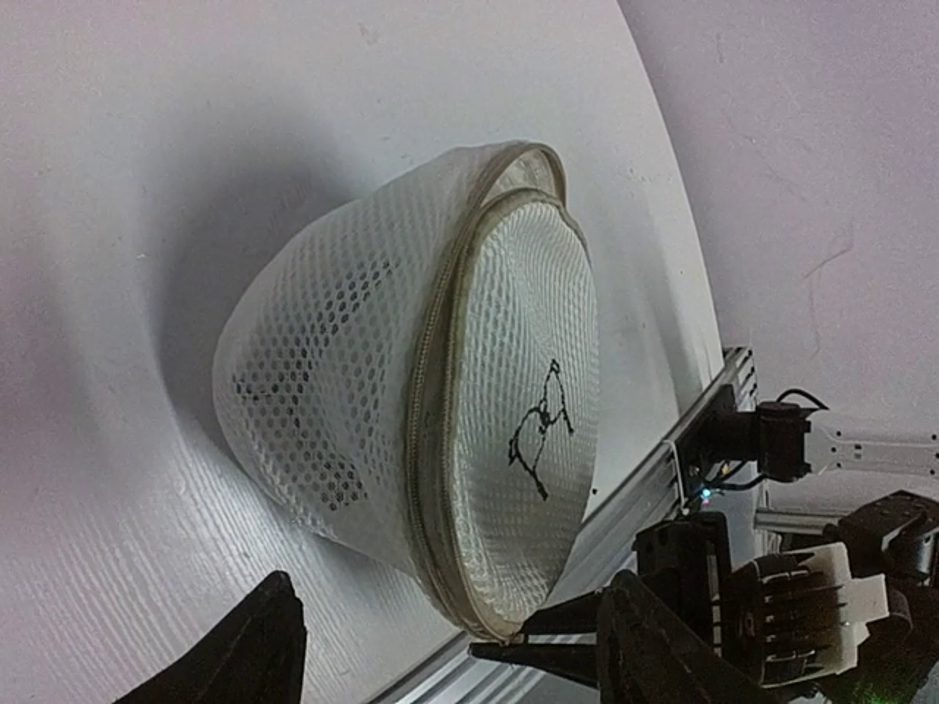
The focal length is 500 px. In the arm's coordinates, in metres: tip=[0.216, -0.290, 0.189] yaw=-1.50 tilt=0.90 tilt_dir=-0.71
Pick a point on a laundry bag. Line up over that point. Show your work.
Laundry bag: at (405, 374)
Spot straight below the gripper: (217, 487)
Error right in the image ≈ 0.012 m
Error up in the image ≈ 0.050 m
Image right, in the arm's axes = (cos(yaw), sin(yaw)) = (cos(-1.50), sin(-1.50)) = (0.071, -0.997)
Image up, in the arm's axes = (-sin(yaw), cos(yaw)) = (0.997, 0.071)
Move = error right · image right + error up · image up = 0.012 · (0.071, -0.997) + 0.050 · (0.997, 0.071) = (0.051, -0.008) m
Target = tip + move = (0.216, -0.290) + (0.051, -0.008) = (0.267, -0.298) m
Distance to move = √(0.051² + (-0.008)²) = 0.052 m
Lined up to begin with (within 0.02 m)? 0.052 ≥ 0.02, so no
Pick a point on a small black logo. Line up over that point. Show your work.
Small black logo: at (525, 446)
Spot straight below the gripper: (217, 487)
Error right in the image ≈ 0.070 m
Error up in the image ≈ 0.029 m
Image right, in the arm's axes = (cos(yaw), sin(yaw)) = (cos(-1.50), sin(-1.50)) = (0.071, -0.997)
Image up, in the arm's axes = (-sin(yaw), cos(yaw)) = (0.997, 0.071)
Move = error right · image right + error up · image up = 0.070 · (0.071, -0.997) + 0.029 · (0.997, 0.071) = (0.034, -0.068) m
Target = tip + move = (0.216, -0.290) + (0.034, -0.068) = (0.250, -0.358) m
Distance to move = √(0.034² + (-0.068)²) = 0.076 m
Lined up to begin with (within 0.02 m)? 0.076 ≥ 0.02, so no
